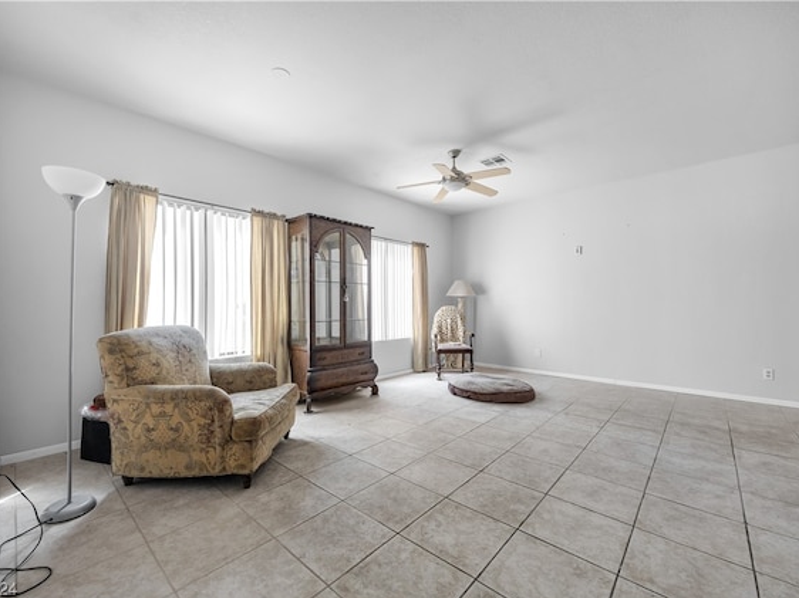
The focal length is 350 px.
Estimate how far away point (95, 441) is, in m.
2.471
